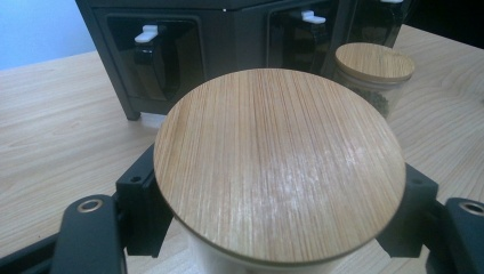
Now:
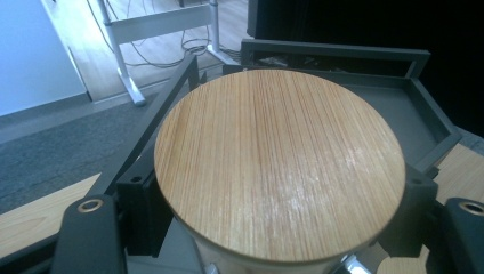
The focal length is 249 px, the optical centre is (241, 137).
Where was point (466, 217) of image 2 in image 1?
on the gripper
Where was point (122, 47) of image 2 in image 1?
hidden
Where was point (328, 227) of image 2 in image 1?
on the gripper
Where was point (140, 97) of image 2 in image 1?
hidden
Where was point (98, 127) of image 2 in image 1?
hidden
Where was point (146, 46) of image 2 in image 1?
hidden
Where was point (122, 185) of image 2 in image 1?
on the gripper
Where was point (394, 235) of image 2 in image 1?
on the gripper
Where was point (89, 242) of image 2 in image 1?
on the gripper
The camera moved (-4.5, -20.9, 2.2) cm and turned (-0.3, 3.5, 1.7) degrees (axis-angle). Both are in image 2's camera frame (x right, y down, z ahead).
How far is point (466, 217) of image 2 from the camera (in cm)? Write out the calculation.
Match in image 1: it moves with the camera, so can't triangulate
Depth ≈ 6.2 cm
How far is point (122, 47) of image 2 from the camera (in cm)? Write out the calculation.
Match in image 1: hidden, so can't triangulate
Depth ≈ 198.5 cm
